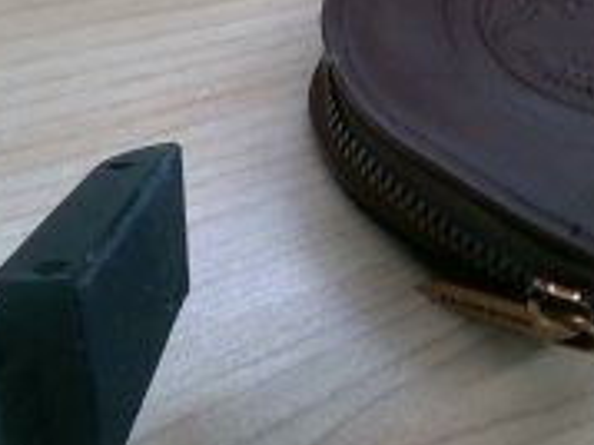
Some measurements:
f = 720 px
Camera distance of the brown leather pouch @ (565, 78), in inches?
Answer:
~5.2 inches
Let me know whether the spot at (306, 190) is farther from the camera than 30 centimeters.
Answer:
no
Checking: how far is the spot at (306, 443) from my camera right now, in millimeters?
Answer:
~124 millimeters
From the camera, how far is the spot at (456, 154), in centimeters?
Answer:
~12.0 centimeters
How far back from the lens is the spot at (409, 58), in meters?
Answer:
~0.131 meters
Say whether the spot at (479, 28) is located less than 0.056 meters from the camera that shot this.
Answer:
no
